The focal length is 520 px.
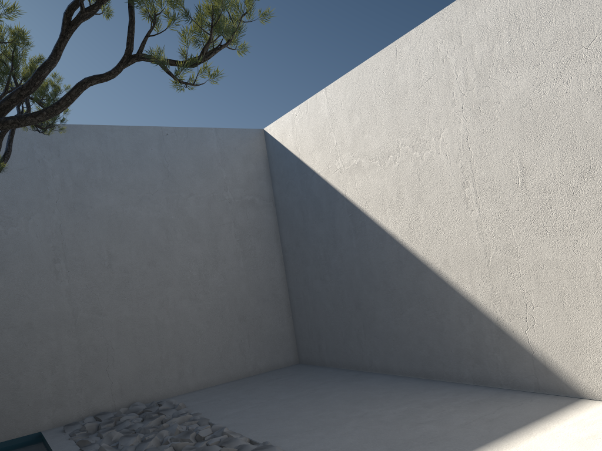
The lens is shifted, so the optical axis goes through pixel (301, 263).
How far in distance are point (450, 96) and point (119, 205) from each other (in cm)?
322

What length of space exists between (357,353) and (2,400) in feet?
10.4

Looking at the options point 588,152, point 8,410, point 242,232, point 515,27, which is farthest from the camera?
point 242,232

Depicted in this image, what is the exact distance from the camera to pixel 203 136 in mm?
5637

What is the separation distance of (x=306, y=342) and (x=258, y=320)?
59cm

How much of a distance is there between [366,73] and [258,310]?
8.97ft

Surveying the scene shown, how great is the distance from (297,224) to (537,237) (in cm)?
282

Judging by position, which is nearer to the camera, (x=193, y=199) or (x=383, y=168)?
(x=383, y=168)

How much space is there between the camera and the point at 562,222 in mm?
3189

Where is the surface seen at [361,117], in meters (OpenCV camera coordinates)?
(0.53, -1.30, 4.61)

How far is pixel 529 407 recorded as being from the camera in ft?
10.5

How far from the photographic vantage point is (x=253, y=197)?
589 cm

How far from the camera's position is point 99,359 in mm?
4861

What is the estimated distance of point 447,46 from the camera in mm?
3747

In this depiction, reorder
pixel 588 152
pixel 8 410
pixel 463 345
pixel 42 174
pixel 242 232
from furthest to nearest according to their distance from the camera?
pixel 242 232 > pixel 42 174 > pixel 8 410 > pixel 463 345 > pixel 588 152

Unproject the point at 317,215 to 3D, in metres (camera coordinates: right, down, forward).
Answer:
(0.17, -0.49, 5.35)

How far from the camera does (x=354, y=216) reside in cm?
485

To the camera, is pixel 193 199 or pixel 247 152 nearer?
pixel 193 199

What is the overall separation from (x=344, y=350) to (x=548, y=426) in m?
2.57

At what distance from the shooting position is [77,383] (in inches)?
187

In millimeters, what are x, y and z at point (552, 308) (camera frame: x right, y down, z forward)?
(1602, 289, 3307)

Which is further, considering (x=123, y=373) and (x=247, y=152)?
(x=247, y=152)

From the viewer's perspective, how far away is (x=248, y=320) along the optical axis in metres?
5.71
